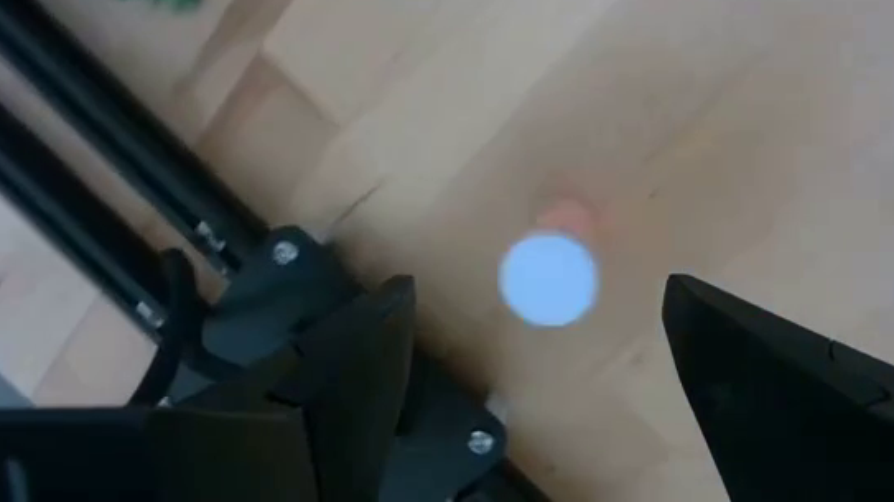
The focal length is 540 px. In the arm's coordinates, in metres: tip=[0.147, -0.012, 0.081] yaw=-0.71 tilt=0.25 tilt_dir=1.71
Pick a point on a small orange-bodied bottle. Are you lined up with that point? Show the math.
Small orange-bodied bottle: pixel (552, 275)
Going straight down, the gripper lands at: (552, 255)
Error right in the picture ~ 0.000 m
Error up in the picture ~ -0.006 m
Picture right, in the arm's axes = (cos(yaw), sin(yaw)) = (cos(-0.71), sin(-0.71)) = (0.758, -0.652)
Picture up, in the arm's axes = (-sin(yaw), cos(yaw)) = (0.652, 0.758)
Move = error right * picture right + error up * picture up = 0.000 * (0.758, -0.652) + (-0.006) * (0.652, 0.758) = (-0.004, -0.005) m
New position = tip + move = (0.147, -0.012) + (-0.004, -0.005) = (0.143, -0.017) m
Length of the move = sqrt((-0.004)**2 + (-0.005)**2) = 0.006 m
Lined up (within 0.02 m)? 0.006 < 0.02, so yes
